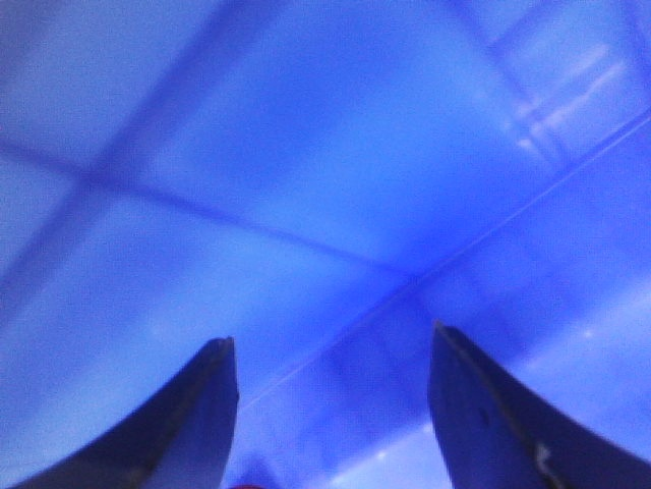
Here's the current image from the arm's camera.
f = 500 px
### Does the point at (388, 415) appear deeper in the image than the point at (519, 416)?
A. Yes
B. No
A

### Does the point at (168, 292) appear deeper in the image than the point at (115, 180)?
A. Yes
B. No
A

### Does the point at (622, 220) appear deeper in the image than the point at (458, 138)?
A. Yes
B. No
A

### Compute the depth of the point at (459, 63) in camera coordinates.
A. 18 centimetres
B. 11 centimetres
B

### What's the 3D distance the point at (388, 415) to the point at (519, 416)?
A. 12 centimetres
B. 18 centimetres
A

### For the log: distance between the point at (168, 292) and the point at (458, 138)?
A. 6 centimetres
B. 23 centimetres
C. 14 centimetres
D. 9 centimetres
D

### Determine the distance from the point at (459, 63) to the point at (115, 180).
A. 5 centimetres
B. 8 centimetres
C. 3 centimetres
B

